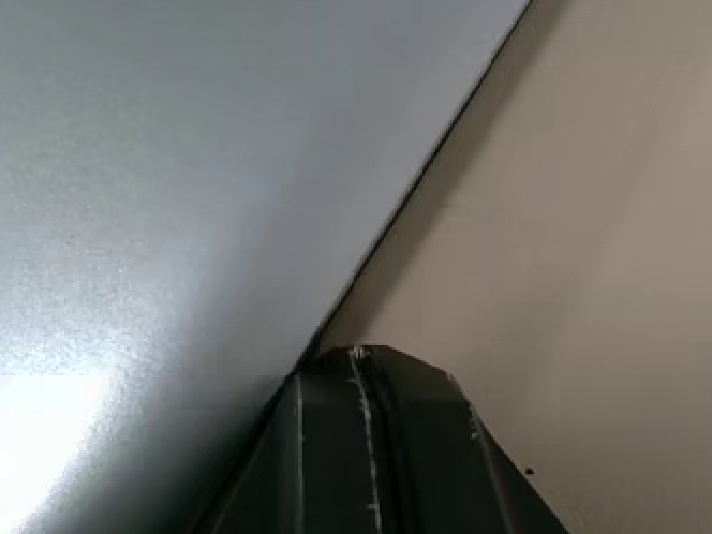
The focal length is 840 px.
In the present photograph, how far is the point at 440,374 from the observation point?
8.1 cm

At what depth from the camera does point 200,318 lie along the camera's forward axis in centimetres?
8.8

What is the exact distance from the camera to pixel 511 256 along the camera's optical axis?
0.11m

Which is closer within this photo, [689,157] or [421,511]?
[421,511]

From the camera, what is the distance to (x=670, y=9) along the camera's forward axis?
121 millimetres

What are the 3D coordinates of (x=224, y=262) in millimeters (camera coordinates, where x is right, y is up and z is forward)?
(-14, 0, 89)

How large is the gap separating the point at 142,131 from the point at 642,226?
65 millimetres

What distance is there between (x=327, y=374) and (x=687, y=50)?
2.90 inches

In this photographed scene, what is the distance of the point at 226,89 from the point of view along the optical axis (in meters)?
0.09

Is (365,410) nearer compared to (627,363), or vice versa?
(365,410)

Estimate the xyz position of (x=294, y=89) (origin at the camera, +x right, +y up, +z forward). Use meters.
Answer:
(-0.007, 0.020, 0.094)

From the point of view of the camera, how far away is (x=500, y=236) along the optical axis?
108 mm

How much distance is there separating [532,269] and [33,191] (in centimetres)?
6.0

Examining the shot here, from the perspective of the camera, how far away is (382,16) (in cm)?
9.8

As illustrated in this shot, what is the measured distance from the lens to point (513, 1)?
0.11 metres

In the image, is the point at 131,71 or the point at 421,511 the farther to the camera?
the point at 131,71

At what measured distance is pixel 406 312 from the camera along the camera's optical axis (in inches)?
4.00

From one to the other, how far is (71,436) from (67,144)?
0.03 m

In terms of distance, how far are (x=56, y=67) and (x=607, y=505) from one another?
8.0cm

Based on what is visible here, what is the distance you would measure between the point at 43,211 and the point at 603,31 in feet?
0.26

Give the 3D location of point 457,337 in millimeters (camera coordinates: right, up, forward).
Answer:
(12, -9, 102)
